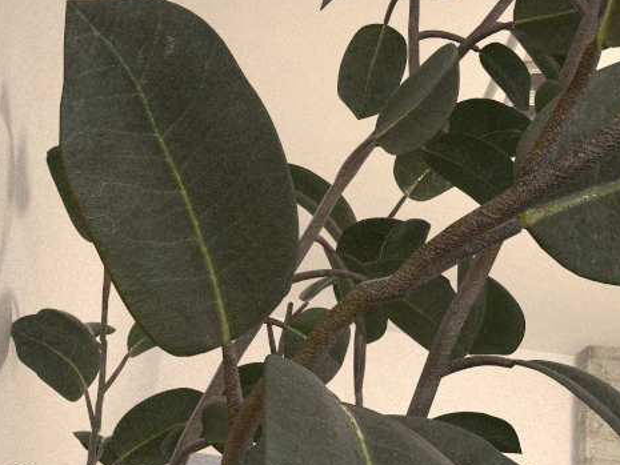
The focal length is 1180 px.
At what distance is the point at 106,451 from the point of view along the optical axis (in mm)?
1997

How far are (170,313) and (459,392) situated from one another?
231 inches

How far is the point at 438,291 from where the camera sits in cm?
117

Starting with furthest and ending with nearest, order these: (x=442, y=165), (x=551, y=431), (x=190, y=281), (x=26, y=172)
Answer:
1. (x=551, y=431)
2. (x=26, y=172)
3. (x=442, y=165)
4. (x=190, y=281)

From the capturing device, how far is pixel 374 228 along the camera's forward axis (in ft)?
5.06

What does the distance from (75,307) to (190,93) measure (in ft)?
7.37

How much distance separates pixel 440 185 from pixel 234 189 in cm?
105

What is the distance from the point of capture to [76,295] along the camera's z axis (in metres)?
2.73

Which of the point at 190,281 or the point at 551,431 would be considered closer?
the point at 190,281

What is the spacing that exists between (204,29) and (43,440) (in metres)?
2.06

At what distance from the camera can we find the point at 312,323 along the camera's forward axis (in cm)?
129

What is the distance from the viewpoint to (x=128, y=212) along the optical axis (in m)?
0.54

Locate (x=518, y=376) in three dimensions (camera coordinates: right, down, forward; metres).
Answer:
(1.12, 0.78, 6.39)

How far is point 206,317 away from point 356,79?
39.8 inches

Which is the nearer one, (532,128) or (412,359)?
(532,128)

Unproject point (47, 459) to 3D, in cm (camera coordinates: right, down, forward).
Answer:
(-58, 50, 256)

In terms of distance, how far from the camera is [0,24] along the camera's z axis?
1.67 metres

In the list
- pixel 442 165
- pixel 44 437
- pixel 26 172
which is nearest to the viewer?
pixel 442 165

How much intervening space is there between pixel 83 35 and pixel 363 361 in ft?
3.75

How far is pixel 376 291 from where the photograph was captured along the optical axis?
533mm

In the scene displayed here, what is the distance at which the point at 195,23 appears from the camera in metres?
0.55

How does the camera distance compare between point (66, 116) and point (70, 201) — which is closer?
point (66, 116)

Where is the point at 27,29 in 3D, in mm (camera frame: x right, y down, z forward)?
(-437, -311, 1852)
